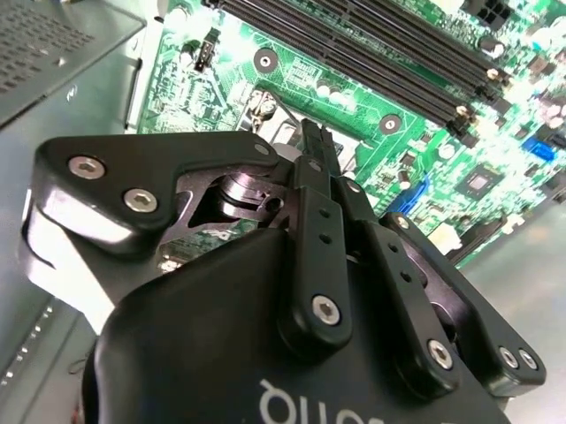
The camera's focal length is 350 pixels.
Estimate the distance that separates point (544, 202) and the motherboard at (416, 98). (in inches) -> 4.9 inches
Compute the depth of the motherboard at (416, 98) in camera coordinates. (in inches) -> 7.0 inches
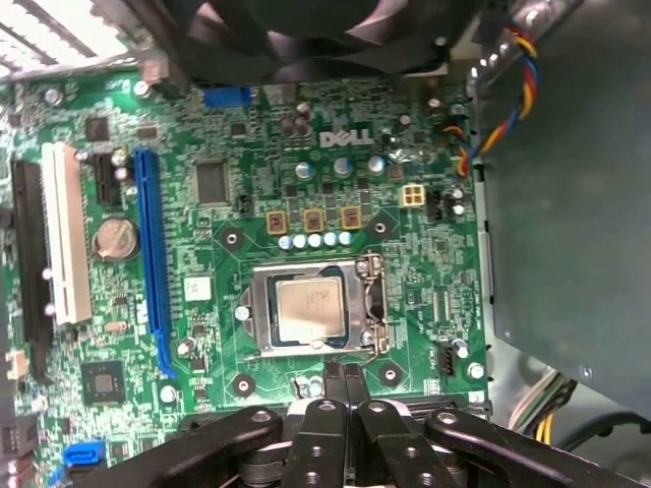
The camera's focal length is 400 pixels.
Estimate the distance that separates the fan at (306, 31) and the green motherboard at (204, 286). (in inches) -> 5.2 inches
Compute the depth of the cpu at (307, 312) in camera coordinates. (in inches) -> 7.9 inches
